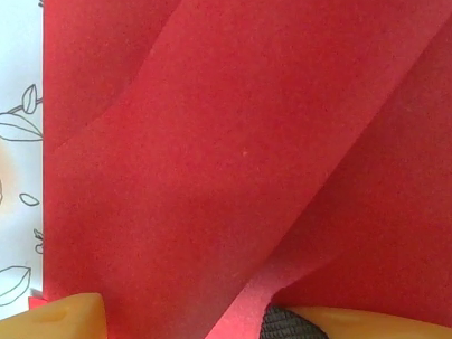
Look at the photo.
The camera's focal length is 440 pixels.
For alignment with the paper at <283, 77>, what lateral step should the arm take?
right by 1.2 cm
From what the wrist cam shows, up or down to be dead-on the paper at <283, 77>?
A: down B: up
B
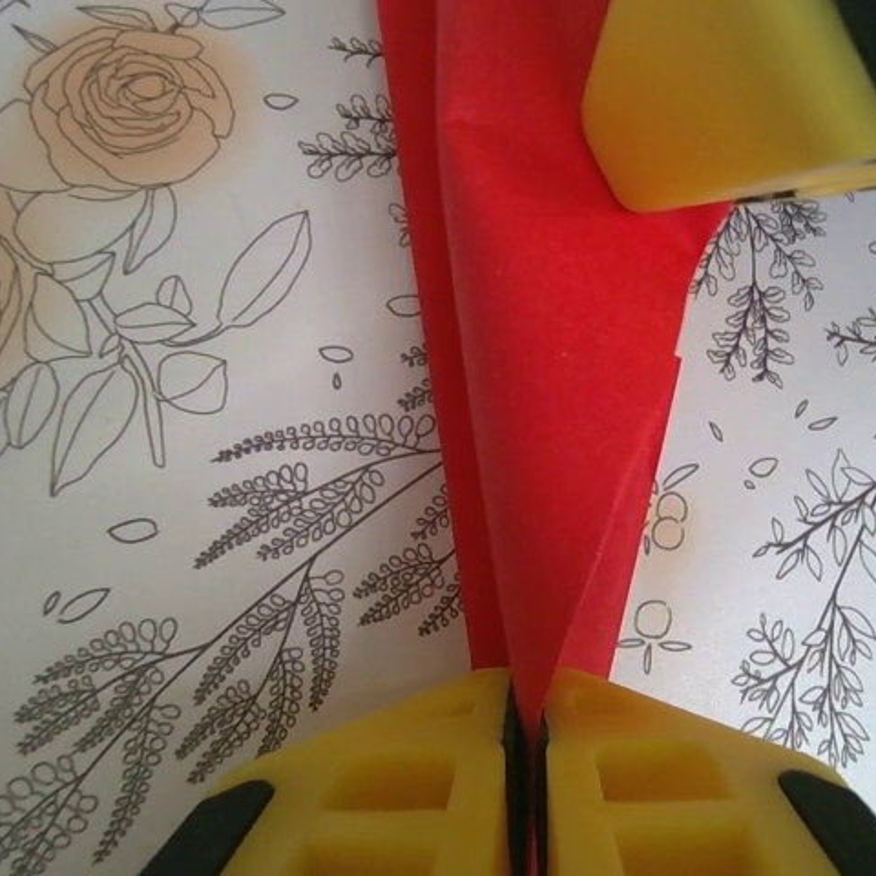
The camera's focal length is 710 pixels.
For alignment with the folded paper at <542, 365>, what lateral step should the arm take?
right by 0.2 cm
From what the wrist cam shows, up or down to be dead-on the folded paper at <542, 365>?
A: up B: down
A
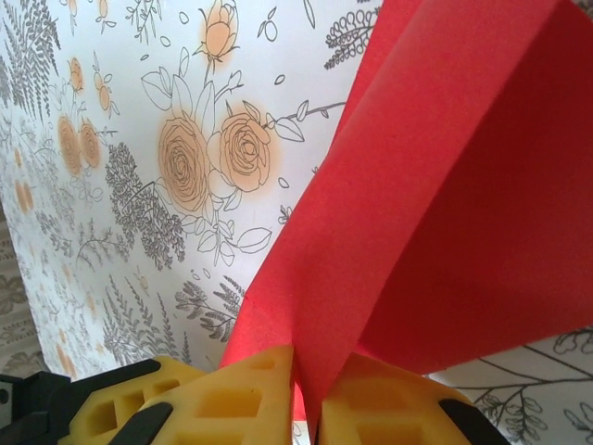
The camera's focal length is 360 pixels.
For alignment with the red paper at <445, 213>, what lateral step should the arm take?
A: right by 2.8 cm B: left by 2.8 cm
A
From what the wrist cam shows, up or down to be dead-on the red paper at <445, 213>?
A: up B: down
A
